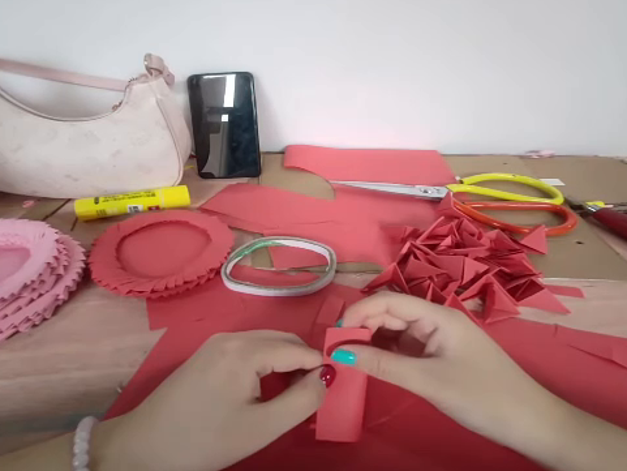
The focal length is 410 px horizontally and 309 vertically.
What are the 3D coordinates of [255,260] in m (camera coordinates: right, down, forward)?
(-0.053, 0.028, 0.374)

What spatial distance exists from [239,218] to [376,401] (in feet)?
0.764

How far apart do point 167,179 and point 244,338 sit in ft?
0.840

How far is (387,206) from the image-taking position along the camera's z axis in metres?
0.434

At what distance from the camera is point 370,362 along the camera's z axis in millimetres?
252

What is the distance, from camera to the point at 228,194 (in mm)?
451

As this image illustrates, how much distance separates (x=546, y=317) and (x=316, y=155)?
0.319 meters

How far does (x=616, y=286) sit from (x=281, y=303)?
27.2cm

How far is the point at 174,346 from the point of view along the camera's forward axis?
302 millimetres

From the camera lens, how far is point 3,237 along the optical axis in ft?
1.140

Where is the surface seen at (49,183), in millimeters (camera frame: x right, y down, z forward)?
(-282, -72, 402)

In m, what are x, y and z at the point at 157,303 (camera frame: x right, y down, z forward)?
(-0.125, 0.070, 0.331)

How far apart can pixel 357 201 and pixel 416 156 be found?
0.154 m

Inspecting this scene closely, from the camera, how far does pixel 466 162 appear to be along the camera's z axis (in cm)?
52.1

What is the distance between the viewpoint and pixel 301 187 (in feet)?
1.505

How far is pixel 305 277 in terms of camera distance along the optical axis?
0.361 metres

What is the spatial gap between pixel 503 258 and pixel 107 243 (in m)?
0.348

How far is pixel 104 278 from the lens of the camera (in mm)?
328
